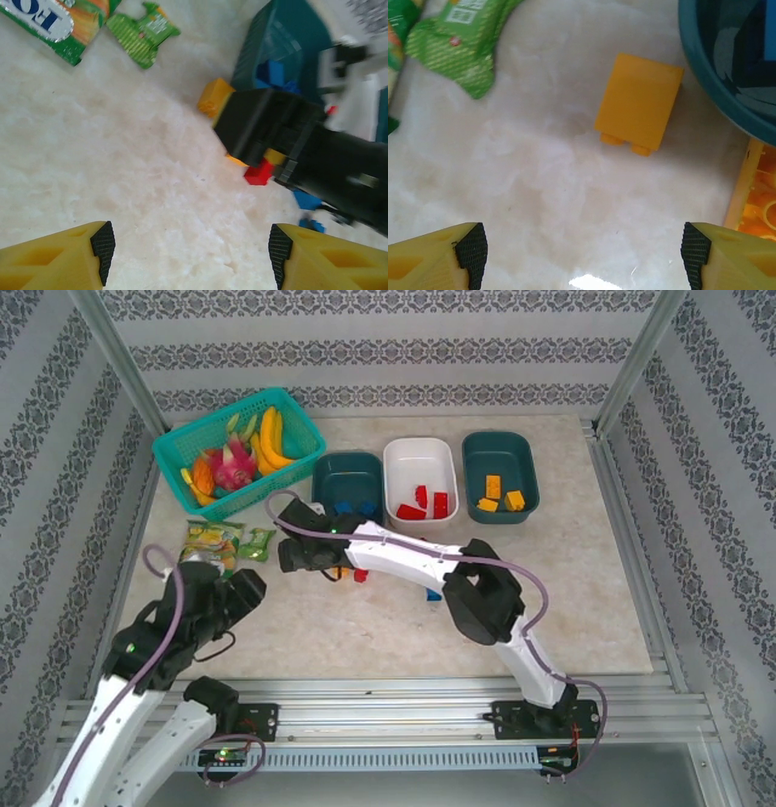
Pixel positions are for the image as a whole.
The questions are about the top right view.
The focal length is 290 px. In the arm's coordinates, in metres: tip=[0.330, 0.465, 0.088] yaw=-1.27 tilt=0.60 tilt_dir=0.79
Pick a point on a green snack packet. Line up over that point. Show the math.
Green snack packet: at (469, 21)
Going straight down, the gripper lands at: (623, 198)
Gap right in the image ≈ -0.088 m
Gap up in the image ≈ 0.106 m
Image right, in the arm's axes = (cos(yaw), sin(yaw)) = (cos(-1.27), sin(-1.27)) = (0.296, -0.955)
Image up, in the arm's axes = (-sin(yaw), cos(yaw)) = (0.955, 0.296)
Move = gap right × image right + gap up × image up = -0.088 × (0.296, -0.955) + 0.106 × (0.955, 0.296) = (0.075, 0.115) m
Goal = tip + move = (0.330, 0.465) + (0.075, 0.115) = (0.405, 0.580) m
Distance to move = √(0.075² + 0.115²) = 0.137 m
Already lined up (within 0.02 m)? 0.137 ≥ 0.02, so no
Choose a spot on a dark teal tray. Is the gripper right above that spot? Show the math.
Dark teal tray: at (696, 29)
Going straight down, the gripper lands at: (623, 198)
Gap right in the image ≈ 0.037 m
Gap up in the image ≈ 0.067 m
Image right, in the arm's axes = (cos(yaw), sin(yaw)) = (cos(-1.27), sin(-1.27)) = (0.296, -0.955)
Image up, in the arm's axes = (-sin(yaw), cos(yaw)) = (0.955, 0.296)
Move = gap right × image right + gap up × image up = 0.037 × (0.296, -0.955) + 0.067 × (0.955, 0.296) = (0.075, -0.016) m
Goal = tip + move = (0.330, 0.465) + (0.075, -0.016) = (0.405, 0.449) m
Distance to move = √(0.075² + (-0.016)²) = 0.077 m
Lined up (within 0.02 m)? 0.077 ≥ 0.02, so no
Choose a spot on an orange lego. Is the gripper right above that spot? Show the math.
Orange lego: at (638, 101)
Going straight down, the gripper lands at: (623, 198)
Gap right in the image ≈ 0.013 m
Gap up in the image ≈ 0.049 m
Image right, in the arm's axes = (cos(yaw), sin(yaw)) = (cos(-1.27), sin(-1.27)) = (0.296, -0.955)
Image up, in the arm's axes = (-sin(yaw), cos(yaw)) = (0.955, 0.296)
Move = gap right × image right + gap up × image up = 0.013 × (0.296, -0.955) + 0.049 × (0.955, 0.296) = (0.051, 0.002) m
Goal = tip + move = (0.330, 0.465) + (0.051, 0.002) = (0.381, 0.467) m
Distance to move = √(0.051² + 0.002²) = 0.051 m
Lined up (within 0.02 m)? 0.051 ≥ 0.02, so no
